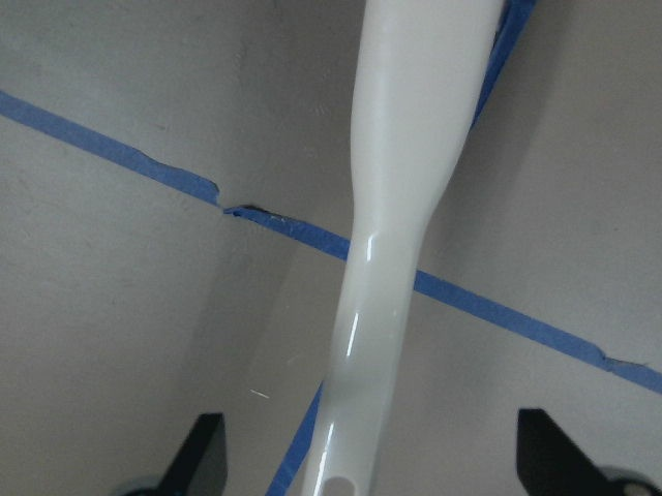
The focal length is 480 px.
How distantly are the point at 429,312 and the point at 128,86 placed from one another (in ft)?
0.541

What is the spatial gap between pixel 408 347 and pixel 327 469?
86 millimetres

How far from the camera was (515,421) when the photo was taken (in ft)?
0.775

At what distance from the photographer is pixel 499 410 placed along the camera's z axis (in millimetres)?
235

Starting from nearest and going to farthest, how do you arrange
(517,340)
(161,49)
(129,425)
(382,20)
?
(382,20)
(161,49)
(517,340)
(129,425)

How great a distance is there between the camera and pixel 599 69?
18.3cm

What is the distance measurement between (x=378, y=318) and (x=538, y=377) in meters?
0.120

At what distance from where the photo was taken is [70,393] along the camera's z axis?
0.255 metres

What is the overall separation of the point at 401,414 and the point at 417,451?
2.4cm

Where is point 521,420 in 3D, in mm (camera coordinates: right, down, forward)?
(55, 53, 143)

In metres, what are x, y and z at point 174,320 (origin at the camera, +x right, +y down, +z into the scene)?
(-0.080, 0.038, 0.235)

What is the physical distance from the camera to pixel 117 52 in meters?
0.197

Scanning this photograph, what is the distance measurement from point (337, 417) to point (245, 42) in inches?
5.78

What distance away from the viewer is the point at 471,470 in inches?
9.77

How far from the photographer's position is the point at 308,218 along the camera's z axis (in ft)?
0.698

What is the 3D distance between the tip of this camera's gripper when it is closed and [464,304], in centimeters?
8.3

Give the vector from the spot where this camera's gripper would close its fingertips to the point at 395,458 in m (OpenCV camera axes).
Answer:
(0.020, 0.052, 0.090)

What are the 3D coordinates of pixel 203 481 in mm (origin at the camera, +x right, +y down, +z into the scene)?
(-34, 59, 120)

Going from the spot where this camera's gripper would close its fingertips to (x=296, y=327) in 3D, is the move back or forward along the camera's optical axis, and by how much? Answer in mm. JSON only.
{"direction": "forward", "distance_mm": 71}

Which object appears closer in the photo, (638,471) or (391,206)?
(391,206)

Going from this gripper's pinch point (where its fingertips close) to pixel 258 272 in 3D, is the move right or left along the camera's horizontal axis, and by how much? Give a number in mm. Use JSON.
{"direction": "left", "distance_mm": 48}

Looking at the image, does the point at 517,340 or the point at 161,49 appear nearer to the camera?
the point at 161,49

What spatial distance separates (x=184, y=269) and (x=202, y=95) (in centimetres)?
8.0

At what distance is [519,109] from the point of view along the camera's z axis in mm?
190

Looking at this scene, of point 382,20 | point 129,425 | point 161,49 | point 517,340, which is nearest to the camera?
point 382,20

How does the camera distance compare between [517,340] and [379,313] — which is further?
[517,340]

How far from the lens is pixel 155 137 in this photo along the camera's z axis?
207mm
